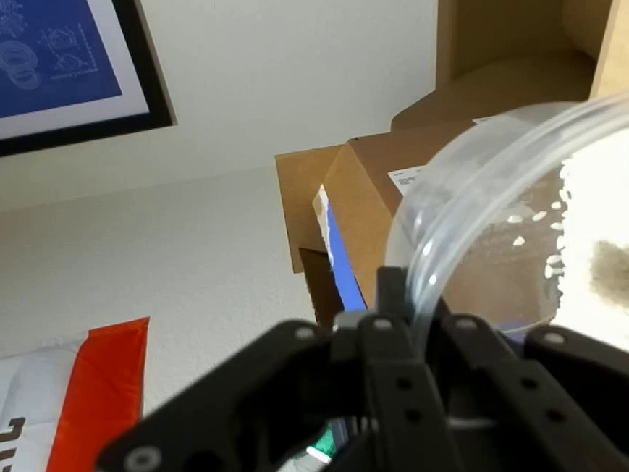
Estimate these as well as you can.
(1) The point at (x=601, y=76) and the wall at (x=282, y=67): which of them is farther from the lens?
Solution: the wall at (x=282, y=67)
(2) Of the two, the bowl at (x=478, y=205) and the point at (x=568, y=41), which is closest to the camera?
Solution: the bowl at (x=478, y=205)
(3) depth of the point at (x=417, y=82)
No need to be exact.
Solution: 1.38 m
(4) Can you estimate how far the bowl at (x=478, y=205) is from the wall at (x=282, y=67)? No need to be exact.
Solution: 1.22 m
(5) closer to camera: the point at (x=98, y=237) or the point at (x=313, y=203)?
Solution: the point at (x=313, y=203)
(6) Is the point at (x=174, y=64) nearer the camera than the point at (x=110, y=384), or is it the reverse?
Solution: the point at (x=110, y=384)
